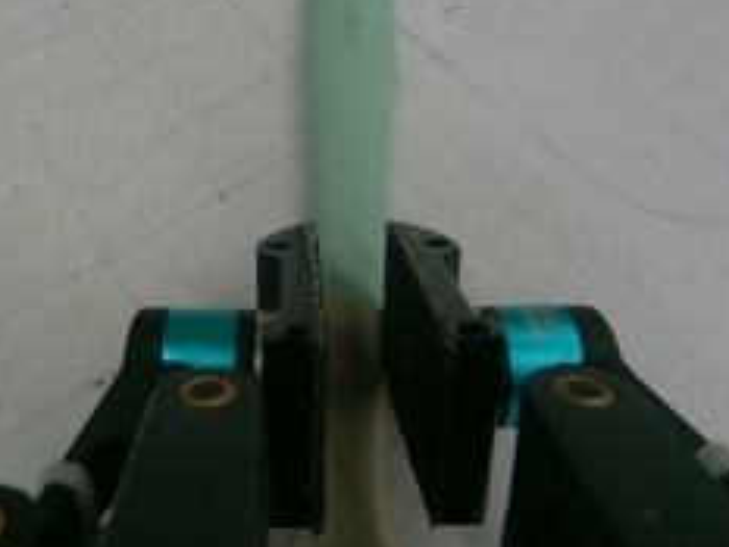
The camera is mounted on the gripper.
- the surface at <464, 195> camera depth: 0.124 m.
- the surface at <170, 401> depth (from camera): 0.062 m.
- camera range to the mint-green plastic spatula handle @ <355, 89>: 0.133 m.
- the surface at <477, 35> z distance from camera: 0.146 m.
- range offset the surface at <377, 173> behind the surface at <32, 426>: 0.027 m.
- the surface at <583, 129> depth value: 0.134 m.
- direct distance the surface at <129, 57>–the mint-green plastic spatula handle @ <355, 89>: 0.048 m.
